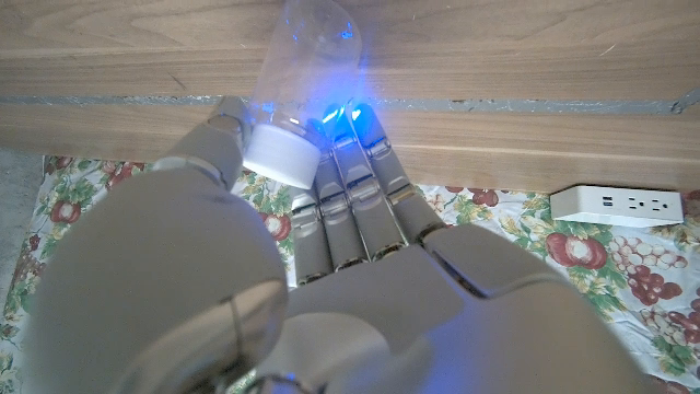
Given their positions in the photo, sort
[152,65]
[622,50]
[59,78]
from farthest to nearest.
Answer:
1. [59,78]
2. [152,65]
3. [622,50]

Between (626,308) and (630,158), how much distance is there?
0.886 feet

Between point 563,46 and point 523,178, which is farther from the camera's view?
point 523,178

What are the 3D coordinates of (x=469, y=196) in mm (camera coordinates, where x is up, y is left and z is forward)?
(11, -252, 493)

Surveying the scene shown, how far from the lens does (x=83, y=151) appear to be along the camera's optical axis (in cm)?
60.3

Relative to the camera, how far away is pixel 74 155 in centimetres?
64.3

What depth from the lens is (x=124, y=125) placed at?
41.2 cm

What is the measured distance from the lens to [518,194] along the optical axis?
0.483 meters

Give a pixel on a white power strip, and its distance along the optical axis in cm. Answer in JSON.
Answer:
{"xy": [613, 204], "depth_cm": 39.0}

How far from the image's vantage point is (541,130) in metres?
0.277

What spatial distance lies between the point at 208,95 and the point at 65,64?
0.497 feet

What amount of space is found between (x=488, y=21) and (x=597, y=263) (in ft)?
1.636

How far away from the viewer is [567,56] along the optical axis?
0.603ft

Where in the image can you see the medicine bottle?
[301, 81]

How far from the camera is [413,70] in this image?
0.216 meters

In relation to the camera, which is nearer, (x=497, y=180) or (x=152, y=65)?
(x=152, y=65)

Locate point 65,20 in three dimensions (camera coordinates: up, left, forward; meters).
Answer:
(0.145, 0.242, 0.213)

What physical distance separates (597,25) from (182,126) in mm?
479

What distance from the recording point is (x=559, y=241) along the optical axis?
45.7 centimetres
